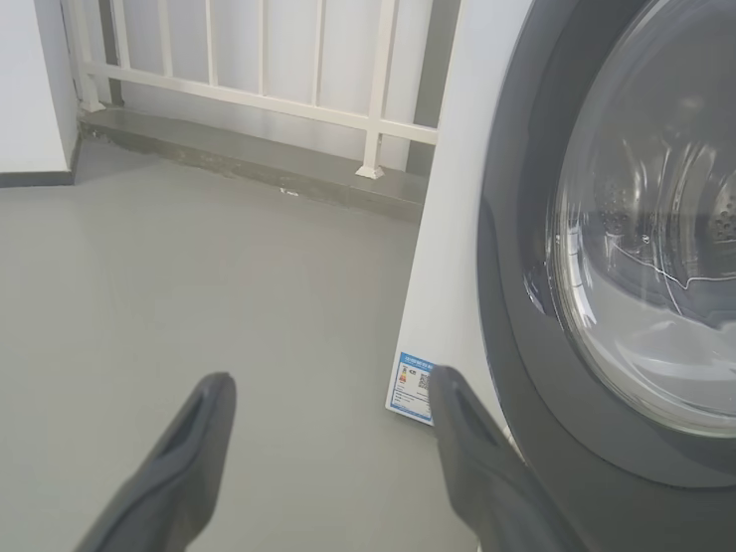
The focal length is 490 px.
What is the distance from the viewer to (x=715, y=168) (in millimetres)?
492

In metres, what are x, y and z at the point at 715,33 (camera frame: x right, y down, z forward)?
(0.296, -0.207, 0.431)

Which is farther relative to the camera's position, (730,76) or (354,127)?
(354,127)

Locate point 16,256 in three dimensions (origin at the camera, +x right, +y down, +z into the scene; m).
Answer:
(-0.773, -0.045, 1.049)

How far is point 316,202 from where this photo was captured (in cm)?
146.0

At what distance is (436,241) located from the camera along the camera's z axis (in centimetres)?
58.8

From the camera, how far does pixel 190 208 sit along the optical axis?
4.437ft

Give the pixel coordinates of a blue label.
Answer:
[412, 388]

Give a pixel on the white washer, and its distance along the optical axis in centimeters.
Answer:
(446, 246), 58.5 centimeters

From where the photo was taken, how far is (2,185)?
1.31 m

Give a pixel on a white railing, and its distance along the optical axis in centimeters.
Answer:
(263,38), 132.6 centimeters

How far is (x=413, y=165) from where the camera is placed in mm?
1364

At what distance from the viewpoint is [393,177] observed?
4.569 feet

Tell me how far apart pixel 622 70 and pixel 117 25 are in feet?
4.89

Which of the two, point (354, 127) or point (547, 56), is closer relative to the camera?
point (547, 56)

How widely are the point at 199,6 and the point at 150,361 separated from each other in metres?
1.03

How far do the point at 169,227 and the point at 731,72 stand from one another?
45.23 inches

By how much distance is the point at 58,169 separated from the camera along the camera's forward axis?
1.32 meters

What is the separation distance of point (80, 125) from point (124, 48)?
0.954ft

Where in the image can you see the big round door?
(703, 504)

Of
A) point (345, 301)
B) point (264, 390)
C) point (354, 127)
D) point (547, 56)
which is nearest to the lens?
point (547, 56)
